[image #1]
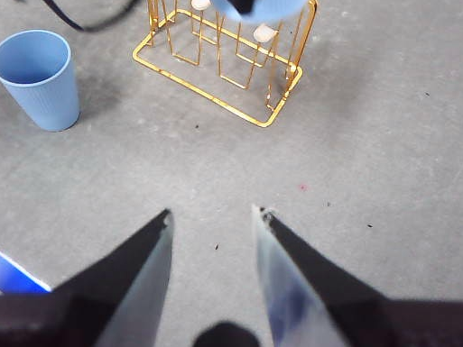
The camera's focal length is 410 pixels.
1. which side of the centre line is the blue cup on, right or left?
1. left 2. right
1
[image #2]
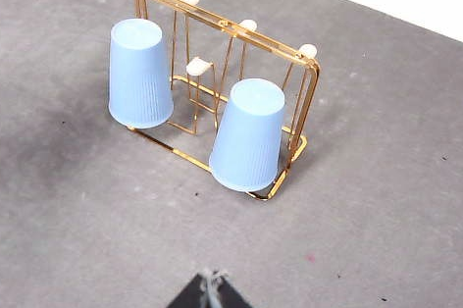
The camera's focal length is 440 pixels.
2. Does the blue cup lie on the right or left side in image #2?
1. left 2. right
1
